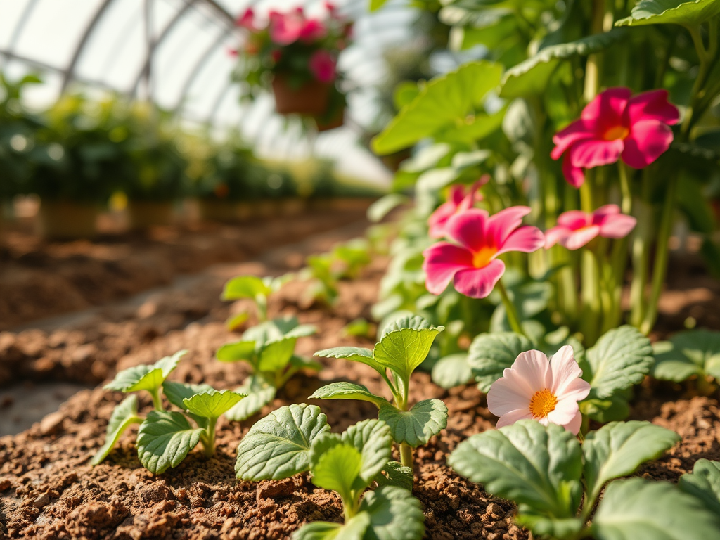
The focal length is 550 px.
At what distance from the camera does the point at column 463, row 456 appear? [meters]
0.300 meters.
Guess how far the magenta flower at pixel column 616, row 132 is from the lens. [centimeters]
42.0 centimeters.
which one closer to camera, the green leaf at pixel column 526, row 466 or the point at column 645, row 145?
The green leaf at pixel column 526, row 466.
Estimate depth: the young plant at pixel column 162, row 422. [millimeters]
403 millimeters.
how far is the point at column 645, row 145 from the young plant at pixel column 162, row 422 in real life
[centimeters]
39.9 centimeters.
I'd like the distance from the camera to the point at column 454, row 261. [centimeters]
40.7 centimeters.
